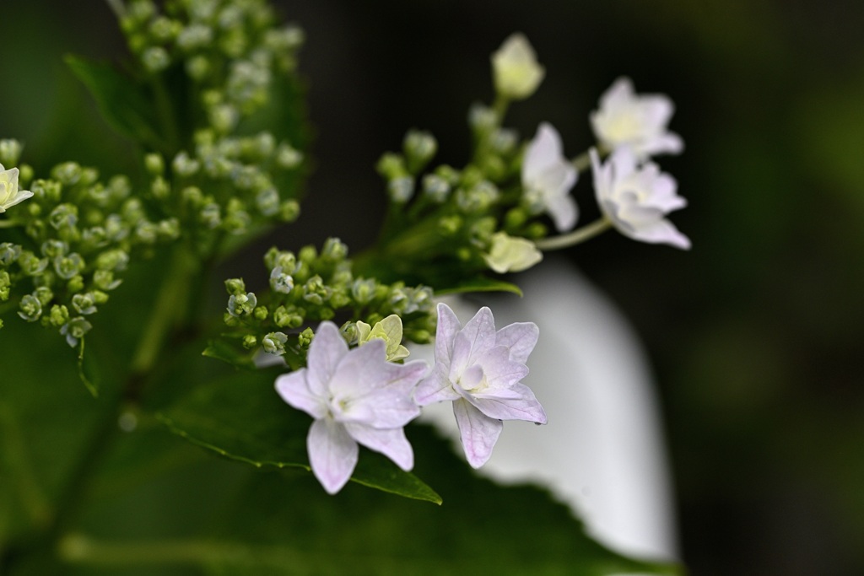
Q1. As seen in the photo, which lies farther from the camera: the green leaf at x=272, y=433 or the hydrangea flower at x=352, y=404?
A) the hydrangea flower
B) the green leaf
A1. B

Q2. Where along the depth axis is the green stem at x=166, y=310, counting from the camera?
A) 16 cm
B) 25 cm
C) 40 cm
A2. C

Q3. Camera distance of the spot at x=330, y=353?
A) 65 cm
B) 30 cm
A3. B

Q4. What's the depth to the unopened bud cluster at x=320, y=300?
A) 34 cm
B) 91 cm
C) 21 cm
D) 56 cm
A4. A

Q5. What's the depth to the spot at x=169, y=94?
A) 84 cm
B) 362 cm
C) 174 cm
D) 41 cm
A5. D

